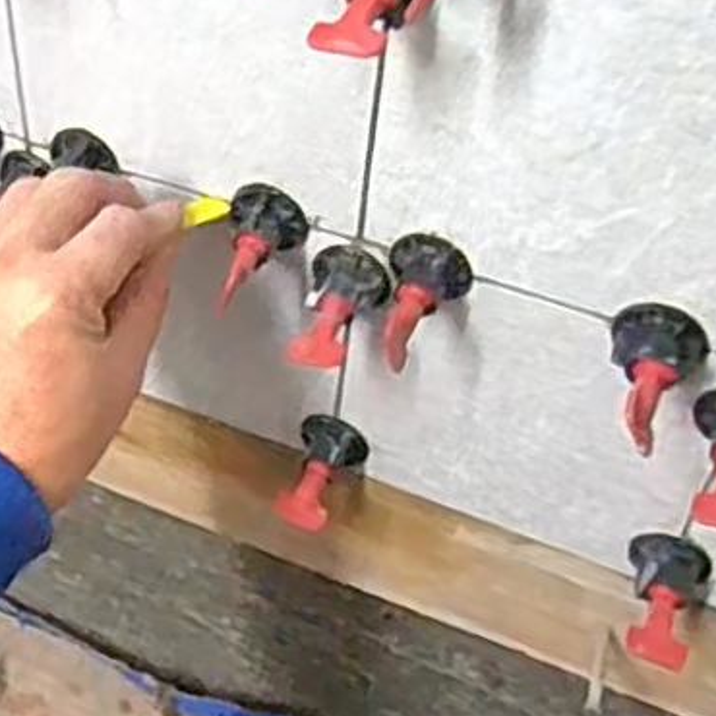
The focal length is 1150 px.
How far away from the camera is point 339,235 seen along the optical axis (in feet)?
1.511

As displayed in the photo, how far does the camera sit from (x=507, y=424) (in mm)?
512

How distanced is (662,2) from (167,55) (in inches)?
6.96

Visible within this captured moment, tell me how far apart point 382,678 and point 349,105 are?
459mm

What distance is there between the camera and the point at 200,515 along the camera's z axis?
665 mm

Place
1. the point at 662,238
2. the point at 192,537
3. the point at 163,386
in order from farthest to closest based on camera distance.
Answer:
the point at 192,537
the point at 163,386
the point at 662,238

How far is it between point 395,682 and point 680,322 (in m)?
0.403

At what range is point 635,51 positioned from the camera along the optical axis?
0.357 meters

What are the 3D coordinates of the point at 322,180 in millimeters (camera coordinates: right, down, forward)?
(-14, -68, 443)

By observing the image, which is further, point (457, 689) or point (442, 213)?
point (457, 689)

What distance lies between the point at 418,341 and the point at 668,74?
0.558 feet

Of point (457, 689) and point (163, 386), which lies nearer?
point (163, 386)

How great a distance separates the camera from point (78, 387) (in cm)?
38.0

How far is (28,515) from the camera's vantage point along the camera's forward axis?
0.389 m

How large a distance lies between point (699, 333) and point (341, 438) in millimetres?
177

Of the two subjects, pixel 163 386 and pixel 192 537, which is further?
pixel 192 537

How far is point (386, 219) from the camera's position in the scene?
1.463 ft

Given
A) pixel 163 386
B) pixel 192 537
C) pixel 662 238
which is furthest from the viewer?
pixel 192 537

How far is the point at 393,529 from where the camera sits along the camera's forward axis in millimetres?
597

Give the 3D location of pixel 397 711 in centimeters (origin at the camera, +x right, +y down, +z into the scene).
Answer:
(2.1, 22.1, 79.3)

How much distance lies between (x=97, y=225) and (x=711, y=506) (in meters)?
0.234

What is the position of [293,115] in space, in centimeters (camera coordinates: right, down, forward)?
(-2.3, -9.0, 42.1)

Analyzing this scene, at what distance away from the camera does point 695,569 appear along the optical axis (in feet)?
1.721
